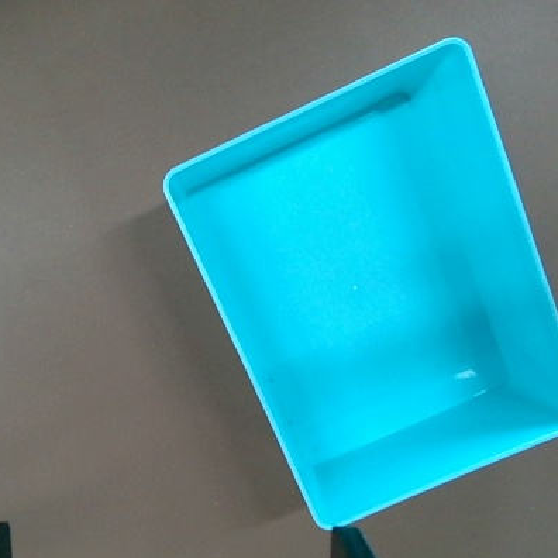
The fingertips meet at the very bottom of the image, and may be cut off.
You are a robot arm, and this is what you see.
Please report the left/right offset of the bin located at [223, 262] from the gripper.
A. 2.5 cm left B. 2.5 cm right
B

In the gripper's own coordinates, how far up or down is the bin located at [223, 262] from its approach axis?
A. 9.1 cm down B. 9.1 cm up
B

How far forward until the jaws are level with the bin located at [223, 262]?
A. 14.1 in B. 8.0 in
A

